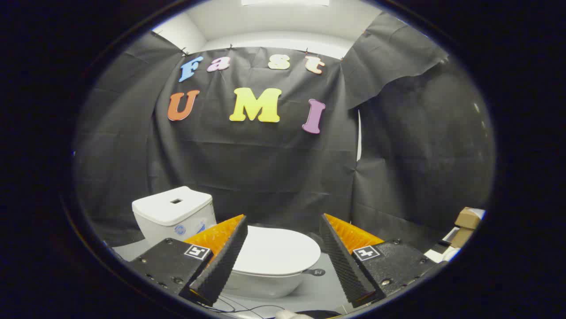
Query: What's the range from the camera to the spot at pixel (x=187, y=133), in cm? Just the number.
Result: 100.2
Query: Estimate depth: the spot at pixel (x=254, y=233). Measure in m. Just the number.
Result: 0.585
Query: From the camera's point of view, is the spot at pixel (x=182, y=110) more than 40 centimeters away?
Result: Yes
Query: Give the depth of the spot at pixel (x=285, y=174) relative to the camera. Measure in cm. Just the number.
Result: 113.3
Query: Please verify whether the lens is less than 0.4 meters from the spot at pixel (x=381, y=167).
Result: No
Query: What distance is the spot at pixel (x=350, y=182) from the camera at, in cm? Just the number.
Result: 105.3
